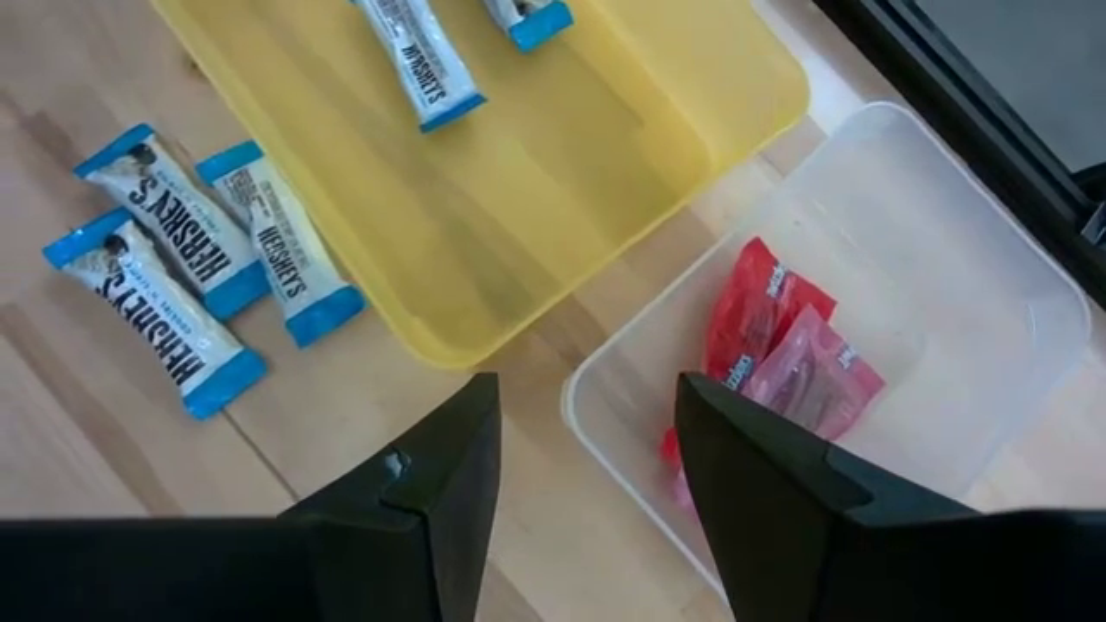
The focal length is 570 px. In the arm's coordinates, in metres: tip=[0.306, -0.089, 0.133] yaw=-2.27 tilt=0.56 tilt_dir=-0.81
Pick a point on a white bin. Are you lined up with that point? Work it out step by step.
White bin: pixel (961, 308)
Spot straight below the gripper: (549, 414)
Error right in the image ≈ 0.209 m
Error up in the image ≈ 0.053 m
Image right, in the arm's axes = (cos(yaw), sin(yaw)) = (cos(-2.27), sin(-2.27)) = (-0.644, -0.765)
Image up, in the arm's axes = (-sin(yaw), cos(yaw)) = (0.765, -0.644)
Move = error right * image right + error up * image up = 0.209 * (-0.644, -0.765) + 0.053 * (0.765, -0.644) = (-0.094, -0.194) m
Target = tip + move = (0.306, -0.089) + (-0.094, -0.194) = (0.212, -0.283) m
Distance to move = sqrt((-0.094)^2 + (-0.194)^2) = 0.216 m
Lined up (within 0.02 m)? 0.216 >= 0.02, so no
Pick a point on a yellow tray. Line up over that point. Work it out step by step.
Yellow tray: pixel (474, 215)
Spot straight below the gripper: (549, 414)
Error right in the image ≈ -0.034 m
Error up in the image ≈ 0.090 m
Image right, in the arm's axes = (cos(yaw), sin(yaw)) = (cos(-2.27), sin(-2.27)) = (-0.644, -0.765)
Image up, in the arm's axes = (-sin(yaw), cos(yaw)) = (0.765, -0.644)
Move = error right * image right + error up * image up = -0.034 * (-0.644, -0.765) + 0.090 * (0.765, -0.644) = (0.091, -0.032) m
Target = tip + move = (0.306, -0.089) + (0.091, -0.032) = (0.397, -0.121) m
Distance to move = sqrt(0.091^2 + (-0.032)^2) = 0.096 m
Lined up to begin with (within 0.02 m)? 0.096 >= 0.02, so no
